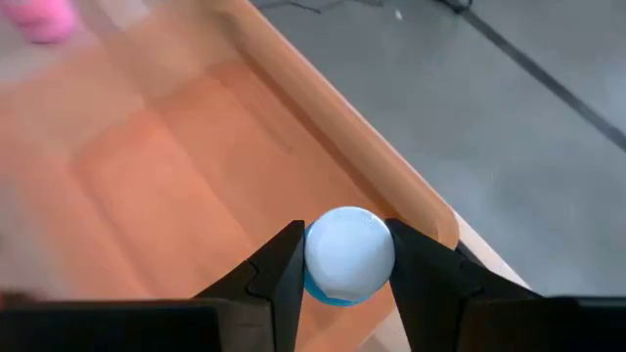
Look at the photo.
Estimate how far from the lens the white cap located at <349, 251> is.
It's about 8.9cm away.

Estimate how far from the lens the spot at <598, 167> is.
It's about 127.0cm away.

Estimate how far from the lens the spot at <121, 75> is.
It's about 27.9cm away.

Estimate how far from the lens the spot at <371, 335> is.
It's about 22.0cm away.

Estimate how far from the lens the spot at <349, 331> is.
It's about 22.0cm away.

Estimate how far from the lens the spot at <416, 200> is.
It's about 22.3cm away.

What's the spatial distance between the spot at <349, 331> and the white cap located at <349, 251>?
Around 15.8cm, point to point.

